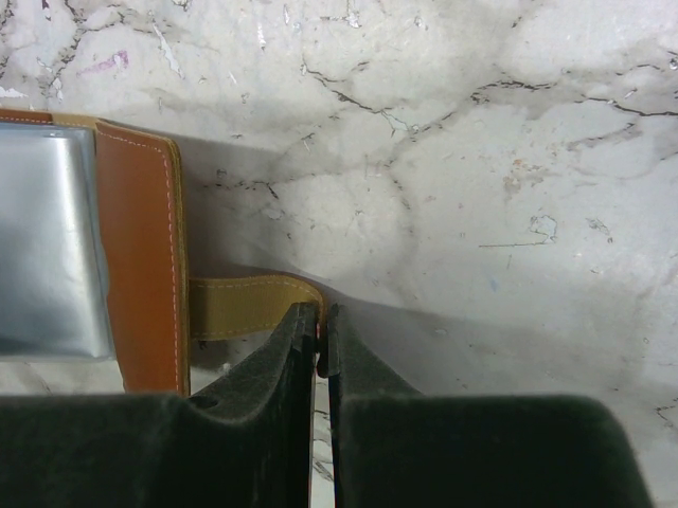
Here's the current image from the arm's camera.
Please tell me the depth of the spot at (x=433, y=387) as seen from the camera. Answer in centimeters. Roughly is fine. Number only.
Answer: 15
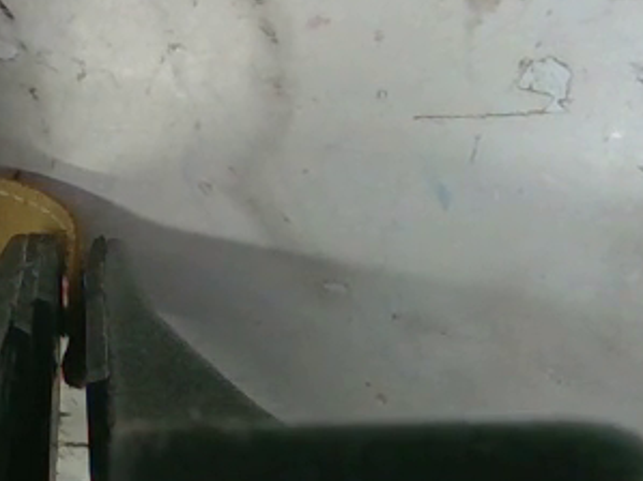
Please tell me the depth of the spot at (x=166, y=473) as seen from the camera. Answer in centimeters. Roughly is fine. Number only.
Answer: 3
